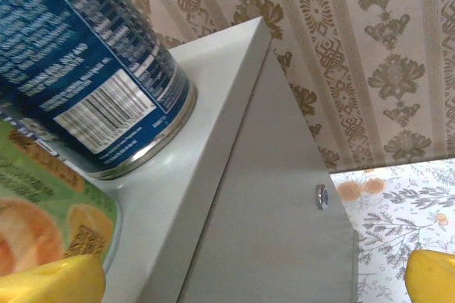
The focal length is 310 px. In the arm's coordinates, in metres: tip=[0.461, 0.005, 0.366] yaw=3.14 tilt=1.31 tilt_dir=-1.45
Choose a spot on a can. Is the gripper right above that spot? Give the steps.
Can: pixel (90, 79)
Where the gripper would land: below the picture
Gap right in the picture ≈ -0.051 m
Gap up in the picture ≈ 0.072 m
Picture right, in the arm's axes = (cos(yaw), sin(yaw)) = (cos(3.14), sin(3.14)) = (-1.000, 0.002)
Picture up, in the arm's axes = (-sin(yaw), cos(yaw)) = (-0.002, -1.000)
Move = gap right * picture right + gap up * picture up = -0.051 * (-1.000, 0.002) + 0.072 * (-0.002, -1.000) = (0.051, -0.072) m
Target = tip + move = (0.461, 0.005) + (0.051, -0.072) = (0.512, -0.067) m
Length of the move = sqrt(0.051^2 + (-0.072)^2) = 0.088 m
Lined up (within 0.02 m)? 0.088 >= 0.02, so no
